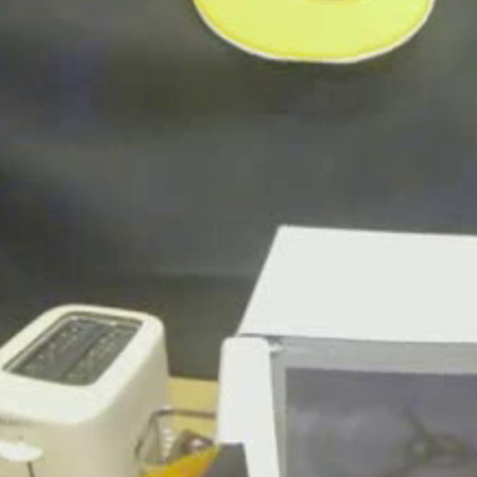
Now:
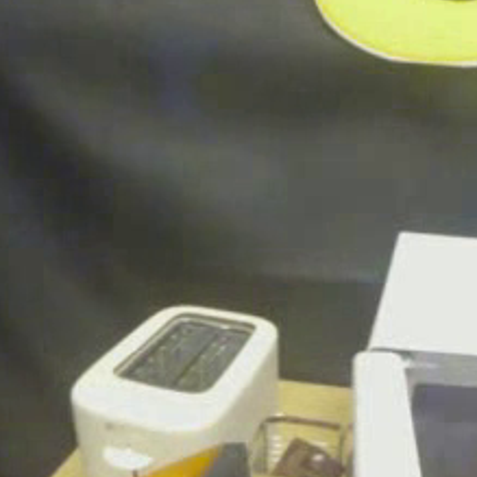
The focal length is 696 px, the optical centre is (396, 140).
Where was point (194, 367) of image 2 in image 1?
[83, 362]
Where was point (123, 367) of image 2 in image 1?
[13, 363]
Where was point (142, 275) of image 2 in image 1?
[31, 275]
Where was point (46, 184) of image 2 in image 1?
out of view
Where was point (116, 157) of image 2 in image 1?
[4, 160]
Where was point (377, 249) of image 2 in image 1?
[257, 243]
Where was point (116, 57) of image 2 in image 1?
[2, 61]
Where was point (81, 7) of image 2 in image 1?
out of view
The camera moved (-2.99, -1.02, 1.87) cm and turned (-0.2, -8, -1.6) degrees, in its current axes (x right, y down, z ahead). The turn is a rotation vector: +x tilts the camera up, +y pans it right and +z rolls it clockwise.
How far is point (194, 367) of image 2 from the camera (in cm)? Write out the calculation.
In image 1: (83, 362)
Lens distortion: too large to triangulate
Depth ≈ 52.4 cm
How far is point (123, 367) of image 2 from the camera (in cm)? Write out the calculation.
In image 1: (13, 363)
Lens distortion: too large to triangulate
Depth ≈ 50.2 cm
